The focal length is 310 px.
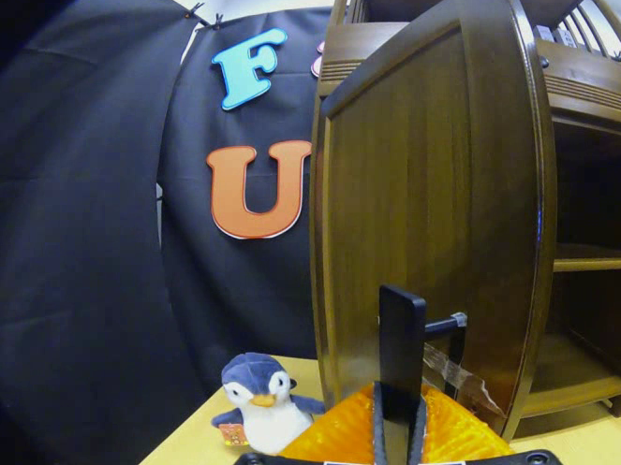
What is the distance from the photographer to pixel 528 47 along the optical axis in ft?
0.264

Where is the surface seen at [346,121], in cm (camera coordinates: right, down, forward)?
(2.8, -12.3, 27.3)

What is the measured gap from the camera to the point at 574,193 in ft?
1.542

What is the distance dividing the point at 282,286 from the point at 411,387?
0.721 m

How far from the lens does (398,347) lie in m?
0.100

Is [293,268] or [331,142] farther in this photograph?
[293,268]

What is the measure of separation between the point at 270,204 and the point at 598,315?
843 mm

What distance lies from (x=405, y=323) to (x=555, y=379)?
0.508 metres

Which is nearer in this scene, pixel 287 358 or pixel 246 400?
pixel 246 400

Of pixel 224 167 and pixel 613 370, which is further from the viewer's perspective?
pixel 224 167

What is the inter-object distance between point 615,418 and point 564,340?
10.69 inches

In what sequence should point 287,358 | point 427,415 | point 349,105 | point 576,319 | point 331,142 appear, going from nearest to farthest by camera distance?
point 427,415 < point 349,105 < point 331,142 < point 576,319 < point 287,358

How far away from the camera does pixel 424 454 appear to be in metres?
0.060

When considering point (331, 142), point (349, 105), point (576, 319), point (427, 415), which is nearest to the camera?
point (427, 415)

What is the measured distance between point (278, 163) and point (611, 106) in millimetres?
740

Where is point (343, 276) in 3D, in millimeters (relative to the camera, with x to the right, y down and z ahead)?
(32, 49, 293)

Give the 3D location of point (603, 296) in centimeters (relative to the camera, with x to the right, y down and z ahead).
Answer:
(55.8, 13.6, 35.9)

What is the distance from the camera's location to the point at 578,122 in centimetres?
22.9

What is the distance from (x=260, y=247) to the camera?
80.2 centimetres

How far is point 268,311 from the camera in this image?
2.662ft

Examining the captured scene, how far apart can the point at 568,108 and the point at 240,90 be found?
2.775ft

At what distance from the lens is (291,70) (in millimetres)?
789

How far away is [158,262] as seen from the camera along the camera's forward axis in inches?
30.24
